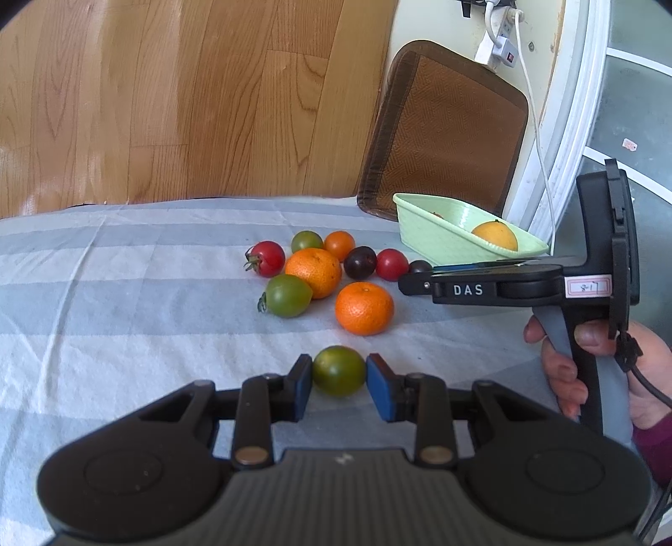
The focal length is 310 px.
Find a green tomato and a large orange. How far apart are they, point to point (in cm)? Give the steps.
Green tomato: pixel (339, 368), depth: about 14.2 cm
Large orange: pixel (365, 308), depth: about 19.6 cm
Gap in the image plane: about 2.9 cm
Depth gap = 19.6 - 14.2 = 5.4 cm
Total distance = sqrt(gap in the image plane^2 + depth gap^2) = sqrt(2.9^2 + 5.4^2) = 6.1 cm
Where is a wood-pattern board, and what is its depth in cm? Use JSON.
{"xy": [127, 101], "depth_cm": 28.3}
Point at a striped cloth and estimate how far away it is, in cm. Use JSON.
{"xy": [122, 305], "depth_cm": 17.4}
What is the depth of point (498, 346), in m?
0.230
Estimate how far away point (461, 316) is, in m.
0.257
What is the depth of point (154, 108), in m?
0.307
